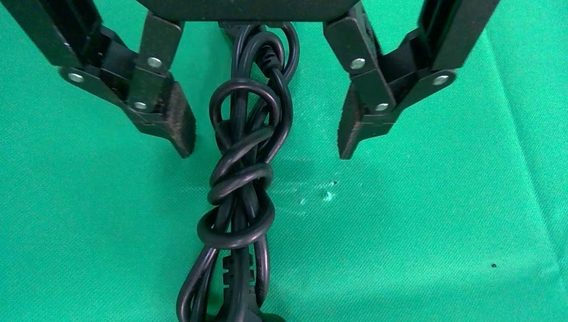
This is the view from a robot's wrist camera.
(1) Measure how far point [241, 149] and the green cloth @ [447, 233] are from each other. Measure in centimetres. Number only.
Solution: 13.9
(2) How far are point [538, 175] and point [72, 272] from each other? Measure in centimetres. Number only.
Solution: 29.6
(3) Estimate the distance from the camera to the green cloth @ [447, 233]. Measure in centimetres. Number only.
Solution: 18.0
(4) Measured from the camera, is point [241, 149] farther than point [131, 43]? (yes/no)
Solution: no
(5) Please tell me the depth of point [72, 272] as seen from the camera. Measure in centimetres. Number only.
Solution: 15.3
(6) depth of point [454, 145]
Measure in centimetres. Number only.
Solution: 19.8
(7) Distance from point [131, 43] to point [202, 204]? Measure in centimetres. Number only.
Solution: 11.6
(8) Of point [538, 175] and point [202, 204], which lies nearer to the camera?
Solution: point [202, 204]
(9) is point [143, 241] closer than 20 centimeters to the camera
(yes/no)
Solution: yes
